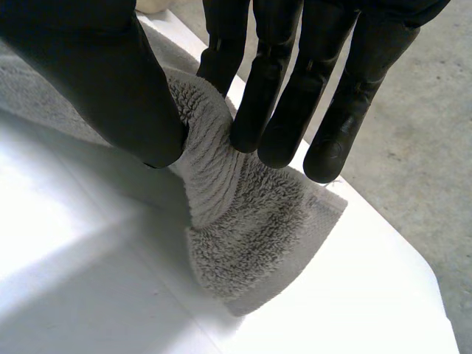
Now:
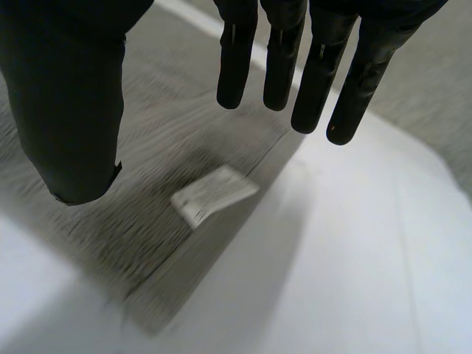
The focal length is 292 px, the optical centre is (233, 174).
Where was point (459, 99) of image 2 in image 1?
[459, 226]
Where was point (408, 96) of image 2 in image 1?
[415, 210]
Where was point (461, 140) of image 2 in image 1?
[454, 260]
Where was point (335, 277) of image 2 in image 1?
out of view
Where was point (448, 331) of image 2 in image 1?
out of view
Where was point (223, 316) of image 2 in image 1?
out of view
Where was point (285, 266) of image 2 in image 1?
out of view
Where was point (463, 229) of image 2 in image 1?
out of view
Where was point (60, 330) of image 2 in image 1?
out of view
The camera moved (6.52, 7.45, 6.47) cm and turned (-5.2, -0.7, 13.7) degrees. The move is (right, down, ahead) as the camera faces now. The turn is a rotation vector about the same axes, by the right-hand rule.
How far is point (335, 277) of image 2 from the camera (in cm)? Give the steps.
Same point in image 1: out of view, so can't triangulate
Depth ~ 17.7 cm
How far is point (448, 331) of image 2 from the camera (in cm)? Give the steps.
Same point in image 1: out of view, so can't triangulate
Depth ~ 18.1 cm
